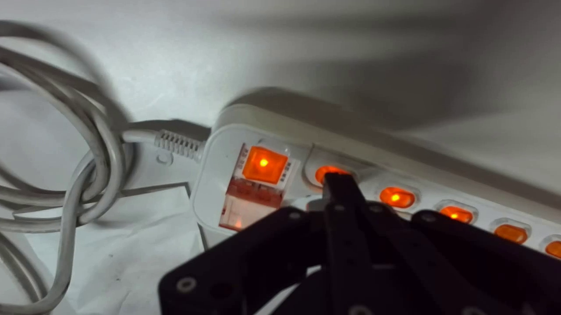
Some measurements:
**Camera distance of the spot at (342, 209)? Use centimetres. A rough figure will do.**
13 cm.

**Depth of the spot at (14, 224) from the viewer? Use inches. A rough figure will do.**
9 in.

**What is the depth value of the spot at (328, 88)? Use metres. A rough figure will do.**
0.20 m.

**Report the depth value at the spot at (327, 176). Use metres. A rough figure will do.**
0.16 m.

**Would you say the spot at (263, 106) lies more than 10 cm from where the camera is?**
Yes.

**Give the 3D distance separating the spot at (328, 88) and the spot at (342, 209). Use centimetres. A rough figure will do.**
10 cm.

